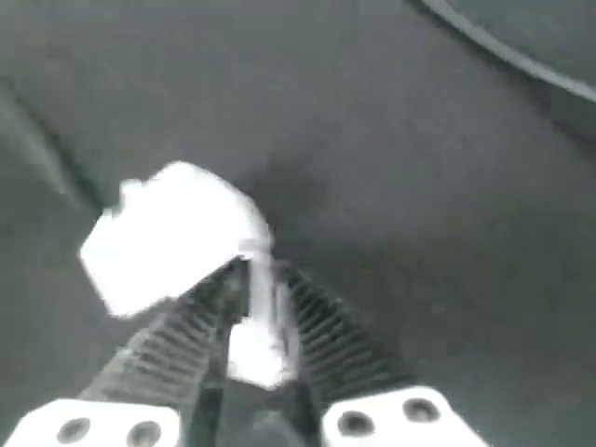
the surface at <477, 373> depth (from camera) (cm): 14.5
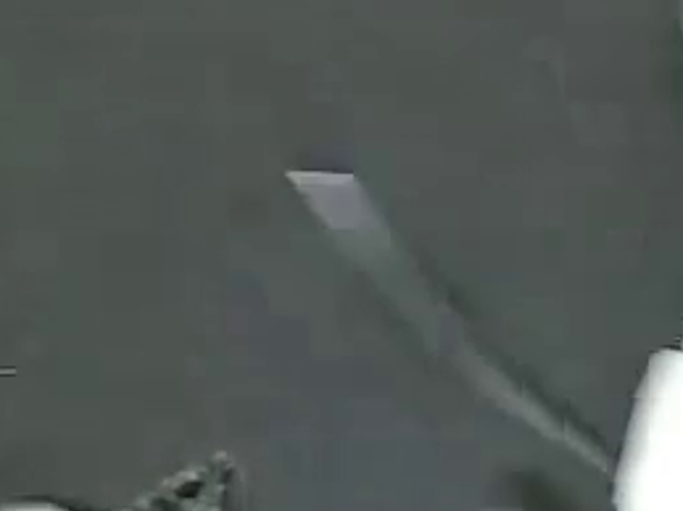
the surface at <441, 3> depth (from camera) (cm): 24.6
